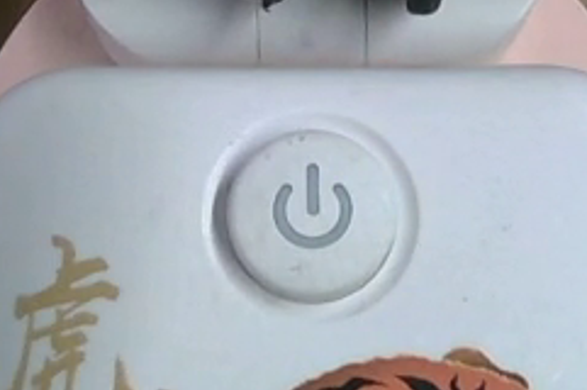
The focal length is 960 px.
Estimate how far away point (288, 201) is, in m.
0.070
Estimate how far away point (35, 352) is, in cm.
6.7
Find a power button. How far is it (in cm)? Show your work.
Position in the image: (310, 203)
Endpoints: (252, 277), (374, 154)
Size in pixels = √((374 - 252)² + (277 - 154)²) = 173 px
Physical size ≈ 1.3 cm
Distance from the camera = focal length · physical size / size in pixels = 960 · 1.3 / 173 = 7.2 cm
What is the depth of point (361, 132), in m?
0.073
